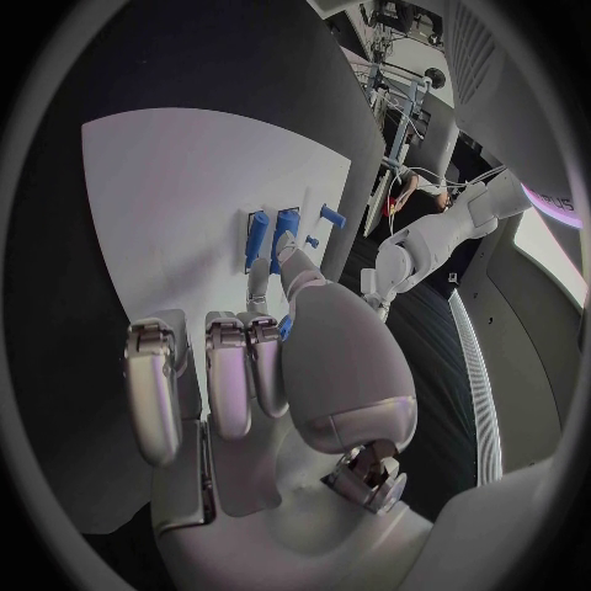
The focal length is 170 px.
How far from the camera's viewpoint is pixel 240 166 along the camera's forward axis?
0.400 feet

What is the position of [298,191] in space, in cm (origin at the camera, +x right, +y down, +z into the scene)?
(1.0, -10.9, 20.2)

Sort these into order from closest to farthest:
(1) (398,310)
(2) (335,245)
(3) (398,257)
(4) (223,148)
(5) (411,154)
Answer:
(4) (223,148)
(3) (398,257)
(2) (335,245)
(5) (411,154)
(1) (398,310)

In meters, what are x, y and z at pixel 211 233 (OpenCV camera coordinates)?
(-0.068, -0.042, 0.128)

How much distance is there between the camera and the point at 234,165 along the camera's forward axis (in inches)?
4.59

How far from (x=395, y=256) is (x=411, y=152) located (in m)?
1.38

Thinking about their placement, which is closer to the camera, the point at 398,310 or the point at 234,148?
the point at 234,148

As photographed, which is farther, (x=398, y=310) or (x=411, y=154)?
(x=398, y=310)

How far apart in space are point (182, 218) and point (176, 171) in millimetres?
28

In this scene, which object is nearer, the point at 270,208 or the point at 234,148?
the point at 234,148

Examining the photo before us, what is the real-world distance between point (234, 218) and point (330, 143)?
19.0cm

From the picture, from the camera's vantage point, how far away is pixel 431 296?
1.99 m

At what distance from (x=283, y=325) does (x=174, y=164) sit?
30.9 cm

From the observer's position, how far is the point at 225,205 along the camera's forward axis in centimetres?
12.8

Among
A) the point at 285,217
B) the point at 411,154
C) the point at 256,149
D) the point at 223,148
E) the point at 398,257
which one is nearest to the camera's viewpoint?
the point at 223,148

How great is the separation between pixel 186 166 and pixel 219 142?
0.03 meters

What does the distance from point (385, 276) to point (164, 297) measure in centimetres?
42.1

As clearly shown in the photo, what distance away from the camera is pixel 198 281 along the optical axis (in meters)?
0.14

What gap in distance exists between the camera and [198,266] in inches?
5.17

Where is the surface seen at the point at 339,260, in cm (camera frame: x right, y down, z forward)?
(19.1, -10.8, 63.3)

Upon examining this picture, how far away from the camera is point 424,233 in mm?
299

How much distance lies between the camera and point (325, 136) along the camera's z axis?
0.20 m

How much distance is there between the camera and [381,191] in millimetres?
1316
